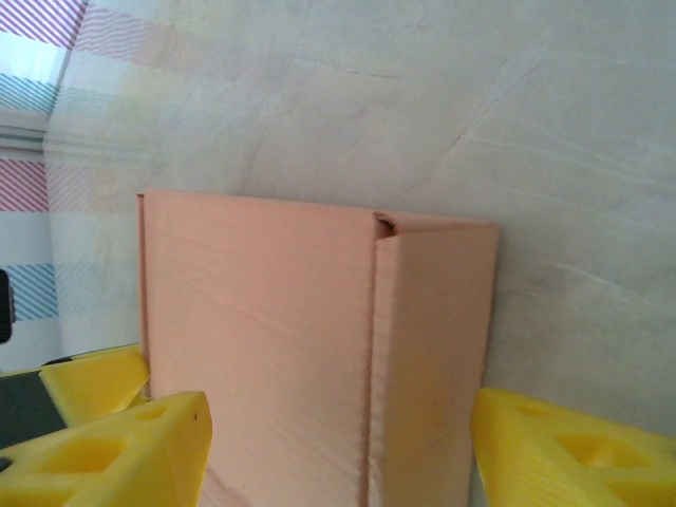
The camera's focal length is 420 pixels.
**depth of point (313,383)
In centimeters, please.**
It's about 10.2 centimeters away.

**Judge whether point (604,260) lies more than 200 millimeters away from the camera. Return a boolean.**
False

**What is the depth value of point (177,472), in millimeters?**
The depth is 78 millimeters.

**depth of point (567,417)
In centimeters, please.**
The camera is 7.5 centimeters from point (567,417).

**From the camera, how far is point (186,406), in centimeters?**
Roughly 8.2 centimeters from the viewpoint.

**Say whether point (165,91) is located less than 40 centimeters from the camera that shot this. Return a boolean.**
True

